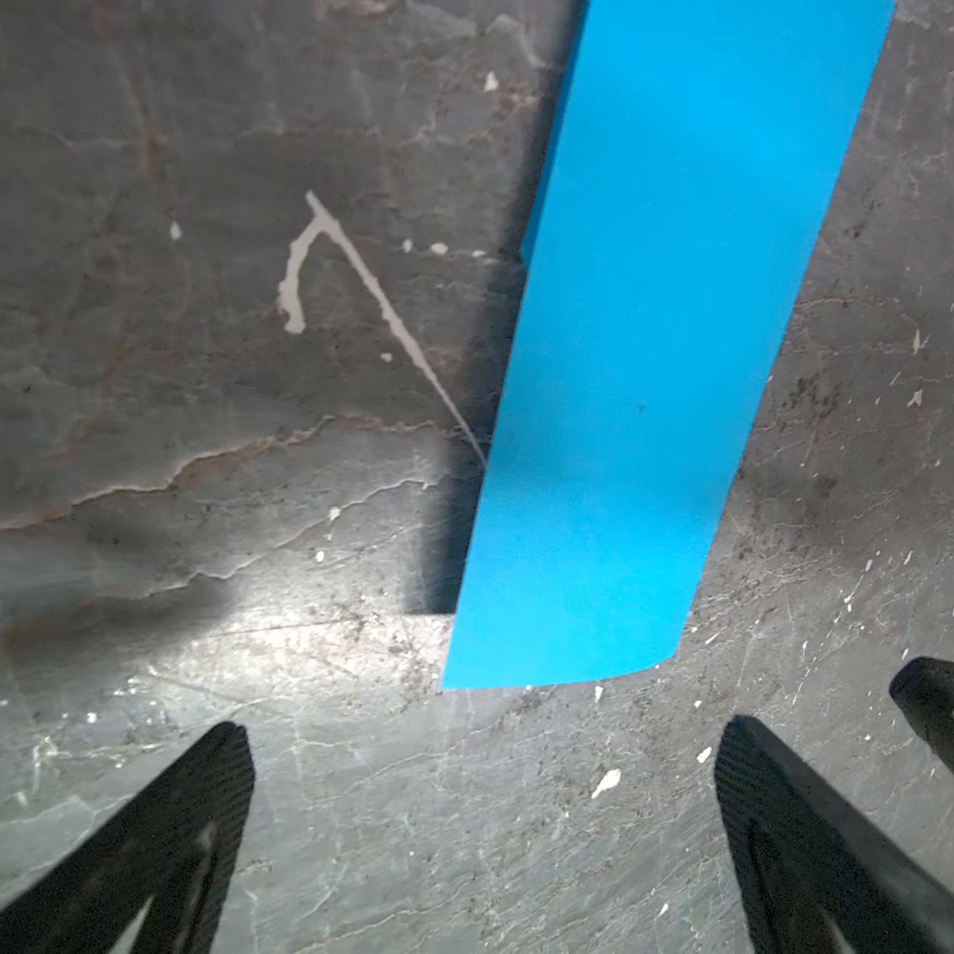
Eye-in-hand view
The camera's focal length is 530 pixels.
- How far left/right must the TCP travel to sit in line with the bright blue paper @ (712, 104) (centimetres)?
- Right 6 cm
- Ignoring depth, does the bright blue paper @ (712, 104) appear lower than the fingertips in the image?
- No
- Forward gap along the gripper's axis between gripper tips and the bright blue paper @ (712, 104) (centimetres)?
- ~9 cm
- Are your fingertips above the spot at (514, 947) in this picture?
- Yes
